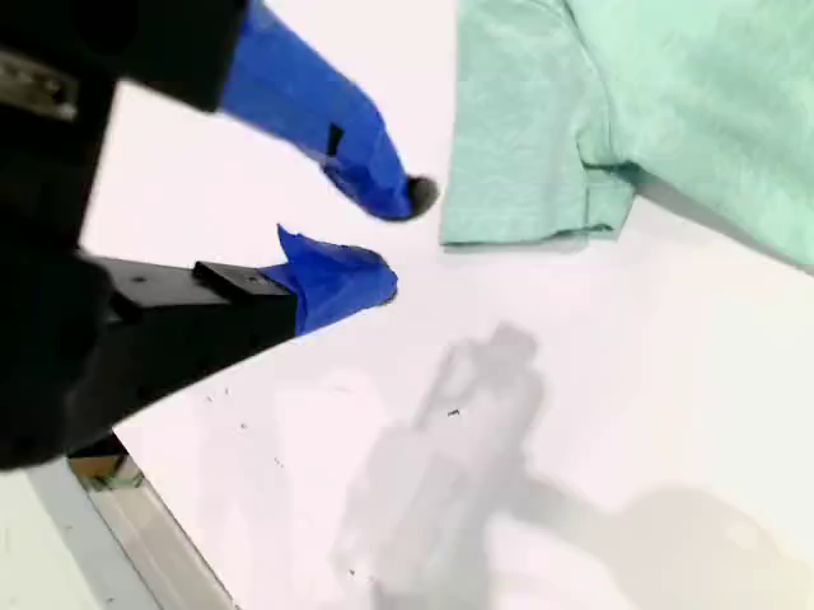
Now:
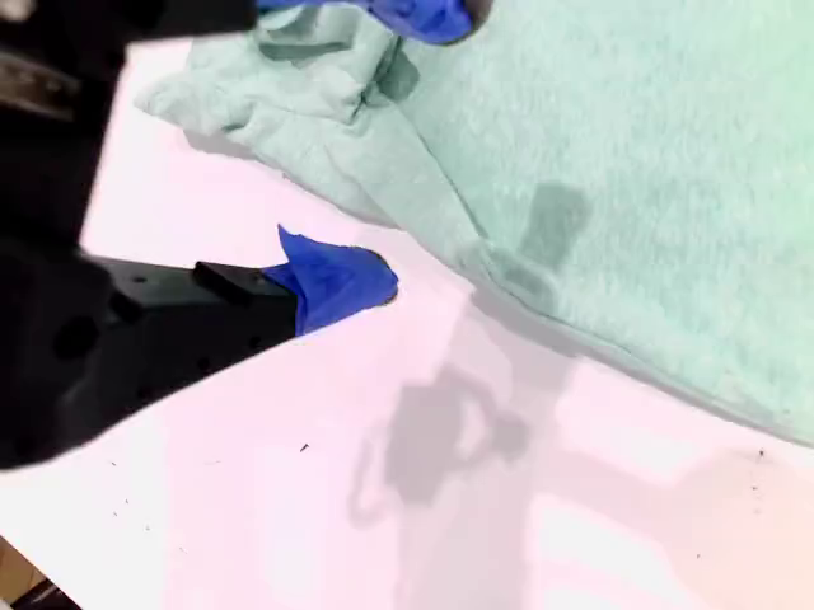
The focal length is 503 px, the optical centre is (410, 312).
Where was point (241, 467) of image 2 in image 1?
[383, 403]
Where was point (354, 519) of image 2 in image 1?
[526, 510]
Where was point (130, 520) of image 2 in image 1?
[221, 410]
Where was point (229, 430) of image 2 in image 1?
[378, 358]
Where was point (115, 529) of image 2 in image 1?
[200, 412]
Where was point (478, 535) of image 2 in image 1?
[708, 592]
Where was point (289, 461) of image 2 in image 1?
[454, 419]
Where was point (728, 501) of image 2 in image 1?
out of view
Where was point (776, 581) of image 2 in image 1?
out of view
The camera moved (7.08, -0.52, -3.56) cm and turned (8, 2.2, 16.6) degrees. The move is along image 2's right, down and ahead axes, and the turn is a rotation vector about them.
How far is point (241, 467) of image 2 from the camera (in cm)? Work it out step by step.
In image 1: (383, 403)
Lens distortion: small
With the camera's turn undone = (383, 403) rotated by (-8, -2.2, -16.6) degrees = (401, 484)
Disparity in x = 401 − 241 = 160 px
Pixels from centre = 401 − 410 = -9 px
Depth = (focal length × move right − pixels from centre × move ahead) ÷ disparity = (503 × 7.08 − (-9) × (-3.56)) ÷ 160 = (3561.24 − 32.04) ÷ 160 = 3529.2 ÷ 160 = 22.1 cm
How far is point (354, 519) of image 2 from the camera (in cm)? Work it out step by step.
In image 1: (526, 510)
Lens distortion: small
With the camera's turn undone = (526, 510) rotated by (-8, -2.2, -16.6) degrees = (577, 551)
Disparity in x = 577 − 354 = 223 px
Pixels from centre = 577 − 410 = 167 px
Depth = (focal length × move right − pixels from centre × move ahead) ÷ disparity = (503 × 7.08 − 167 × (-3.56)) ÷ 223 = (3561.24 − (-594.52)) ÷ 223 = 4155.76 ÷ 223 = 18.6 cm
